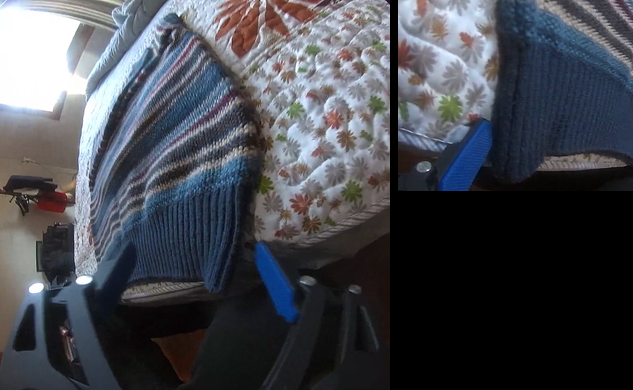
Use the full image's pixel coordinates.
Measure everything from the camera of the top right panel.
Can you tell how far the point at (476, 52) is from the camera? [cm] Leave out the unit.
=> 10
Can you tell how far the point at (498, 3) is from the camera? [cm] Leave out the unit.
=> 11
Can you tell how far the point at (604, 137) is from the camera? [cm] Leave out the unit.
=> 21
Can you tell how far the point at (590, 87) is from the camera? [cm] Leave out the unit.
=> 17
